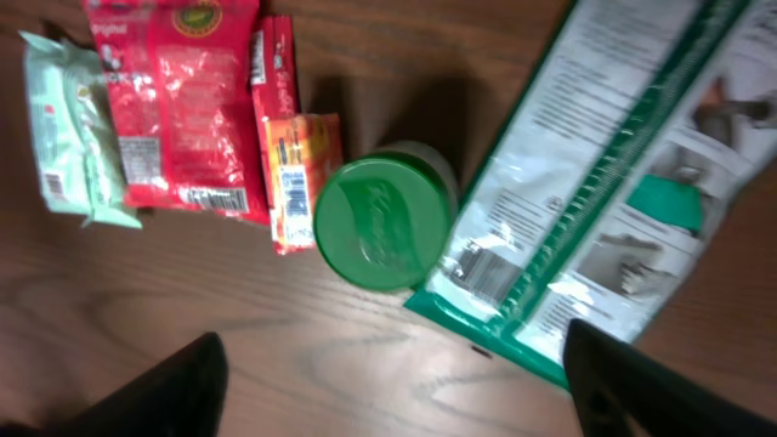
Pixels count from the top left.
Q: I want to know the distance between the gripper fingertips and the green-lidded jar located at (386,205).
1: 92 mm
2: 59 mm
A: 1
